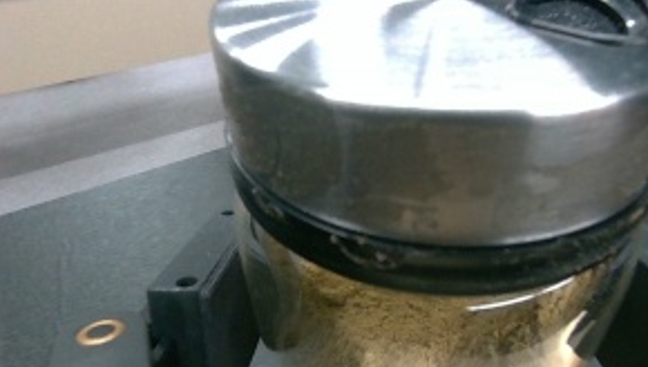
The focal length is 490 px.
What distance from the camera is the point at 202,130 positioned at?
2.081m

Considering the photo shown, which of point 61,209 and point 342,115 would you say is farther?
point 61,209

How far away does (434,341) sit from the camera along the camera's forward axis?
5.9 cm

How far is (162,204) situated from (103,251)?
0.065m

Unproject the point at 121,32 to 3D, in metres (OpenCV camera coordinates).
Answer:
(-0.590, -0.445, 1.507)

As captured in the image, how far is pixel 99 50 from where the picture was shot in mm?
1505

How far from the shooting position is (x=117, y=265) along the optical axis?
0.399 m

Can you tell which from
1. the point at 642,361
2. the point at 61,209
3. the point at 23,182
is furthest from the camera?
the point at 23,182

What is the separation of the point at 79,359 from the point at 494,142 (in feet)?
0.188

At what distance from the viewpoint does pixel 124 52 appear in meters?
1.536

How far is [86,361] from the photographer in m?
0.064

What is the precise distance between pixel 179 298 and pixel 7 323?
359 mm

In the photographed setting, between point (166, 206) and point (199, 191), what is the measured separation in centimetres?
3.3

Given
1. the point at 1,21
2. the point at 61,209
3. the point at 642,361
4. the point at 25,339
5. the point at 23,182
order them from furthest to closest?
the point at 23,182 > the point at 1,21 > the point at 61,209 > the point at 25,339 > the point at 642,361

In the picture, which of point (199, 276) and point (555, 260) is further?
point (199, 276)

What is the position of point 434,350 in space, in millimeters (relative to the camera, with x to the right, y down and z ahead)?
(14, 21, 59)

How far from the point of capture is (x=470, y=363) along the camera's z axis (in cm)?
6.0

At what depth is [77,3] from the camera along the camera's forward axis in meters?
1.422

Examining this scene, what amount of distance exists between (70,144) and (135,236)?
1820 mm

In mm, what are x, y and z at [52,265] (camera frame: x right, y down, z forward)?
(-211, 64, 403)

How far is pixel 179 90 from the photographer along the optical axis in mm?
2377

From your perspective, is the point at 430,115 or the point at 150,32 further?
the point at 150,32
